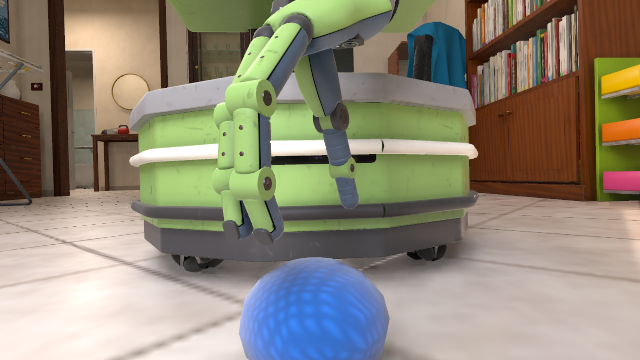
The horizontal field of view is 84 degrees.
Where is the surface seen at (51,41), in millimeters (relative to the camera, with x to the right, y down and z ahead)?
(-2674, -1380, 3558)

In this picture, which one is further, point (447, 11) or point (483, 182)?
point (447, 11)

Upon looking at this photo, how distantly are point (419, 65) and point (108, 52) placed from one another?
4961mm

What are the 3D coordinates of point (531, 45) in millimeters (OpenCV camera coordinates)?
(1113, -708, 1879)

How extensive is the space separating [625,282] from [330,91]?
0.43m

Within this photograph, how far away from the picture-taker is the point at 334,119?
261mm

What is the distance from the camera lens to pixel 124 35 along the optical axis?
5.35 m

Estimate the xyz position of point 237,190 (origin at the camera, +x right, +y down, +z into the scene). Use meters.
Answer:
(-0.035, 0.004, 0.152)

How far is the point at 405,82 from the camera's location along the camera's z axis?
1.431 feet

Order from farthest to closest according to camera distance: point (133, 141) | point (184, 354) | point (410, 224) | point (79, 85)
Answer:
1. point (79, 85)
2. point (133, 141)
3. point (410, 224)
4. point (184, 354)

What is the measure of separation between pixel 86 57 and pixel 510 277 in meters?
9.46

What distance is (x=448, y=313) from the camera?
344 mm

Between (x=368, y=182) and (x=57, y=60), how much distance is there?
430.6cm

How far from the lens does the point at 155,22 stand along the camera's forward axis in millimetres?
5382

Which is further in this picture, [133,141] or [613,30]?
[133,141]

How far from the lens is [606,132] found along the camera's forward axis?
1.45 metres

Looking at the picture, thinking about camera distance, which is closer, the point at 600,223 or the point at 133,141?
the point at 600,223

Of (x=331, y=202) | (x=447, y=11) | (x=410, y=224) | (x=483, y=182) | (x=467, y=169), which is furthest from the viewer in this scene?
(x=447, y=11)

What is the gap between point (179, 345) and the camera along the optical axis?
292 mm

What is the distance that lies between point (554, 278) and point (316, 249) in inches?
11.85

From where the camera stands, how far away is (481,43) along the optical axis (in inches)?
93.61

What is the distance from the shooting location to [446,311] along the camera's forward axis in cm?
34.9

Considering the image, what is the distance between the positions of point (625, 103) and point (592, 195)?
0.40 meters
